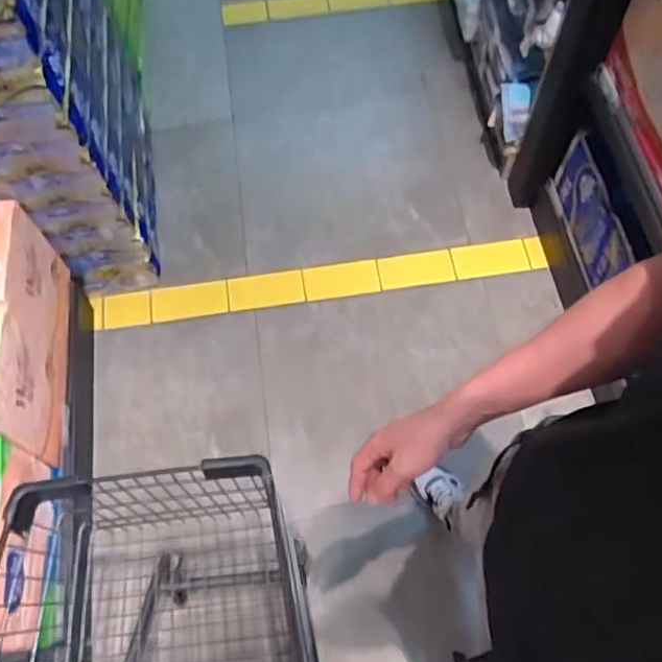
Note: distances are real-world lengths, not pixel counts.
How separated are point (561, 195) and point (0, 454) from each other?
1.364 m

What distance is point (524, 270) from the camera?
67.22 inches

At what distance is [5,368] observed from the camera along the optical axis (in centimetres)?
119.3

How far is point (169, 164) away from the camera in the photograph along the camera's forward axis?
196.7cm

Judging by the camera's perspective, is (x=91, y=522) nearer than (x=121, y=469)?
Yes

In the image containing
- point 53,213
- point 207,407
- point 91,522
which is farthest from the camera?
point 207,407

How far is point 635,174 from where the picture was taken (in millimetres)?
1406

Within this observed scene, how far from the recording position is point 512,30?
1.584 m

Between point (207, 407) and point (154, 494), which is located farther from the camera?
point (207, 407)

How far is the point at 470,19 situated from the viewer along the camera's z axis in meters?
1.814

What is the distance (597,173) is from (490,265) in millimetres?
390

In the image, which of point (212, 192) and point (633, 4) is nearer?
point (633, 4)

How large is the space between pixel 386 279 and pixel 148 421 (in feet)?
2.370

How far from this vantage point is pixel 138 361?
61.77 inches

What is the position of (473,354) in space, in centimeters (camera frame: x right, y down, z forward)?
(36.0, 5.9, 160.5)

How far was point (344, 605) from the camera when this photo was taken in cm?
135.1

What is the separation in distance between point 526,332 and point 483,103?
0.710m

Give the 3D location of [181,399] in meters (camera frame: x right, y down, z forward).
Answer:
(-0.360, 0.165, 1.543)

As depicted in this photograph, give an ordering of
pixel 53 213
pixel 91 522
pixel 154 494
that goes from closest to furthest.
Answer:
pixel 154 494 → pixel 91 522 → pixel 53 213

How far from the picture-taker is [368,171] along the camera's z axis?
6.705 feet

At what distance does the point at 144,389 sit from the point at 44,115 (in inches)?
26.15

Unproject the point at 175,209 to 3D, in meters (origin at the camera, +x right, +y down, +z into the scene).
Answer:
(-0.397, -0.312, 1.652)

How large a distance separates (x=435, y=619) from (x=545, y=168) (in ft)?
3.587
